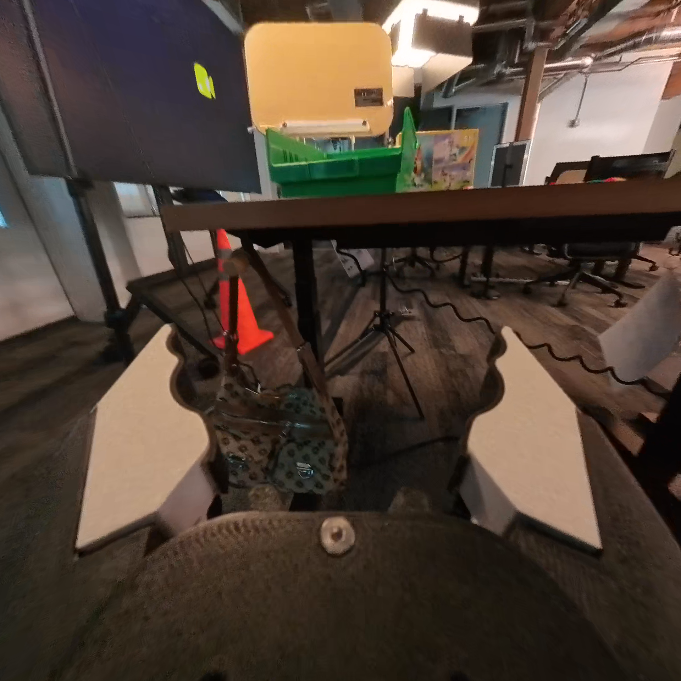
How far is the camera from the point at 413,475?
35.76 inches

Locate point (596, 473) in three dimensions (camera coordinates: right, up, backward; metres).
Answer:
(0.058, -0.030, -0.064)

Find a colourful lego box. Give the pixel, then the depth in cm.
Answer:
(446, 158), 70.6 cm

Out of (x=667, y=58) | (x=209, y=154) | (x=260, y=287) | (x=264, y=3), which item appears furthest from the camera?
(x=667, y=58)

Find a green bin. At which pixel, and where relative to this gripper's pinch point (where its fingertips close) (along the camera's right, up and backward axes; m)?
[342, 169], offset (0.003, 0.233, -0.263)

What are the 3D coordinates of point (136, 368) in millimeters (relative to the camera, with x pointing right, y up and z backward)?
(-67, -9, -94)

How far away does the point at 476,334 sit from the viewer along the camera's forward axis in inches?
72.92

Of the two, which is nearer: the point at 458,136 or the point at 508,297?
the point at 458,136

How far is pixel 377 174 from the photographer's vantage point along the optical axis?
1.340 ft

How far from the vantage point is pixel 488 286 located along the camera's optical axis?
8.541 ft

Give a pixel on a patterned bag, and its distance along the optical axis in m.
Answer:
[280,438], 0.576 m

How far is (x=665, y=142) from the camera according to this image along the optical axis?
194.60 inches

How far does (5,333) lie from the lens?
1.93 m

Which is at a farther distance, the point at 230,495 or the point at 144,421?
the point at 230,495

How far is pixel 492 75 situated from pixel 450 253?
278.9cm

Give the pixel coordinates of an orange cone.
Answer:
(243, 305)

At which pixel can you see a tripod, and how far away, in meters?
[384, 316], 1.280 meters

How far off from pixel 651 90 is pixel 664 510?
24.846 ft

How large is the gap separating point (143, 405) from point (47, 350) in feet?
8.45

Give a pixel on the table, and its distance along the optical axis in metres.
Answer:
(405, 217), 0.329 metres

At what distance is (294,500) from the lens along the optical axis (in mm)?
812

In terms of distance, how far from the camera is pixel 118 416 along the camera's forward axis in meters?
0.08

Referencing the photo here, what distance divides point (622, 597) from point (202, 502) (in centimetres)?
8.0
